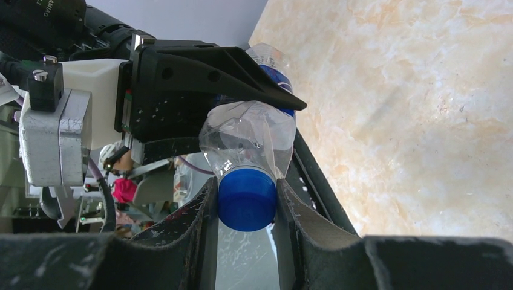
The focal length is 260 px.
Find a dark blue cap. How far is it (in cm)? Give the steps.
Location: (247, 202)
Opposite edges: (247, 168), (247, 231)
Size in the image = 231 - 168 = 63 px
True size: about 3.2 cm
Depth = focal length * true size / size in the image = 260 * 3.2 / 63 = 13.2 cm
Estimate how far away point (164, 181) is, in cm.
215.1
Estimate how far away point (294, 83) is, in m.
0.49
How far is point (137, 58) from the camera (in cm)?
14.6
